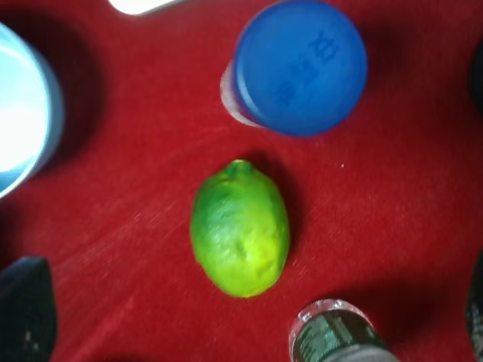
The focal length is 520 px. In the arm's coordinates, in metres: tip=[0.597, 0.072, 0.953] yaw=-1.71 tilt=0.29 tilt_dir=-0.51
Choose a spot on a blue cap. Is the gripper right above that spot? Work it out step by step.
Blue cap: pixel (301, 58)
Spot straight below the gripper: (214, 157)
Gap right in the image ≈ 0.023 m
Gap up in the image ≈ 0.057 m
Image right, in the arm's axes = (cos(yaw), sin(yaw)) = (cos(-1.71), sin(-1.71)) = (-0.139, -0.990)
Image up, in the arm's axes = (-sin(yaw), cos(yaw)) = (0.990, -0.139)
Move = gap right × image right + gap up × image up = 0.023 × (-0.139, -0.990) + 0.057 × (0.990, -0.139) = (0.053, -0.031) m
Target = tip + move = (0.597, 0.072) + (0.053, -0.031) = (0.650, 0.041) m
Length of the move = √(0.053² + (-0.031)²) = 0.061 m
Lined up (within 0.02 m)? 0.061 ≥ 0.02, so no
